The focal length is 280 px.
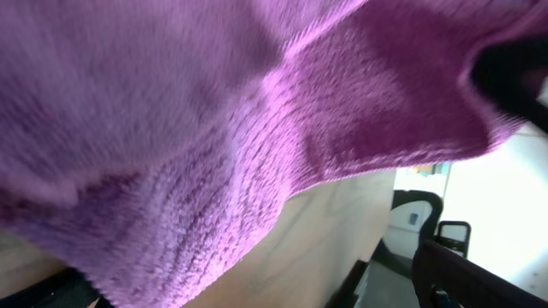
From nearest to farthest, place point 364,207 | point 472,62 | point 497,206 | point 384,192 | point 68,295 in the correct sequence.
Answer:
point 68,295 < point 472,62 < point 364,207 < point 384,192 < point 497,206

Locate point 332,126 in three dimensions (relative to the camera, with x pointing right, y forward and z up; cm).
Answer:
(3.2, 15.9, 1.6)

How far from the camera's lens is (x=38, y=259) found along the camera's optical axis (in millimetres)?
81

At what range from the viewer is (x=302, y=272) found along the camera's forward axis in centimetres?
28.3

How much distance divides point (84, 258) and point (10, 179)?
0.03 m

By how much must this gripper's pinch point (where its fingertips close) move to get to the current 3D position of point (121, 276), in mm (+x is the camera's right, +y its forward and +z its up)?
(-45, -13, -3)

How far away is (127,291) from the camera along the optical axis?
85 millimetres

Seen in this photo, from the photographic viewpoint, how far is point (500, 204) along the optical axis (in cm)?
255.5

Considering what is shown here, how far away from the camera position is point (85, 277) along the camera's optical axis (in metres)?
0.07

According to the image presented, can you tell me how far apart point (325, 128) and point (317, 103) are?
16 millimetres

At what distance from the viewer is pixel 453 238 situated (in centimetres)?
149.3

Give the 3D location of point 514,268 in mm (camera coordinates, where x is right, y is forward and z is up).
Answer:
(2160, 2498, -1031)

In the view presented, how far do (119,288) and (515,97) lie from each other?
0.15 m

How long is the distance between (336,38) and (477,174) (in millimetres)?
3149

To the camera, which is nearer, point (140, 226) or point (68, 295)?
point (68, 295)

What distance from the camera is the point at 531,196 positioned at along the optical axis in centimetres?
247.7

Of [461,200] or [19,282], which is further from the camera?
[461,200]

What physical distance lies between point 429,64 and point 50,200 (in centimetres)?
15.5

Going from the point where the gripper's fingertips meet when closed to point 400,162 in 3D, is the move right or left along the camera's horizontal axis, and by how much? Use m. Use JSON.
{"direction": "right", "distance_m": 0.069}

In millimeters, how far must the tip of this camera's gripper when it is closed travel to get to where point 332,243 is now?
290

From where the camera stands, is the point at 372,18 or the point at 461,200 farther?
the point at 461,200

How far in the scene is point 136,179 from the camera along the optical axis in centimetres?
8.8

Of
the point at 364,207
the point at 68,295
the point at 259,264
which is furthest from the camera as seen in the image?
the point at 364,207

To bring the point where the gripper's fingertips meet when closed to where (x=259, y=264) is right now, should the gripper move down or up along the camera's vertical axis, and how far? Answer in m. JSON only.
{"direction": "down", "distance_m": 0.046}

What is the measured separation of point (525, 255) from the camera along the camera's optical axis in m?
2.47

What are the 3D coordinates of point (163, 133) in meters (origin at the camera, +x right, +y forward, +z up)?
(-0.039, 0.096, 0.007)
